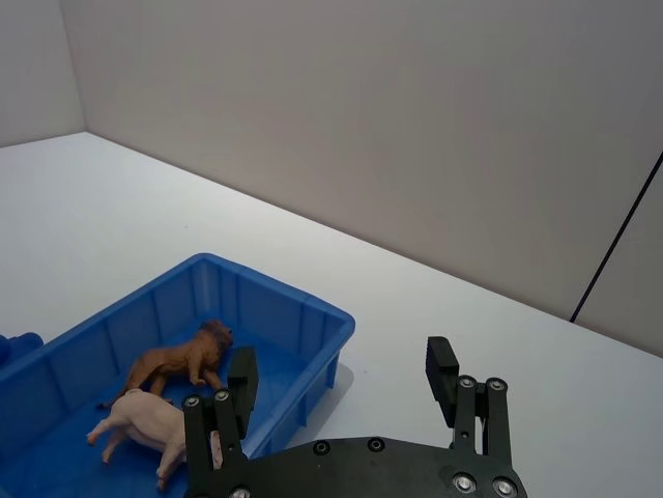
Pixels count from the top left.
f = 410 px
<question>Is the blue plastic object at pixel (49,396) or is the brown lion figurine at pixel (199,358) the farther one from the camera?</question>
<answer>The farther one is the brown lion figurine.</answer>
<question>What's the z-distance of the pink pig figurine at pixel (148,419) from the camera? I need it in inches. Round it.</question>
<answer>Approximately 11 inches.</answer>
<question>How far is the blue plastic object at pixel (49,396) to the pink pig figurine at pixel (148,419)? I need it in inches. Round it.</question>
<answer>Roughly 3 inches.</answer>
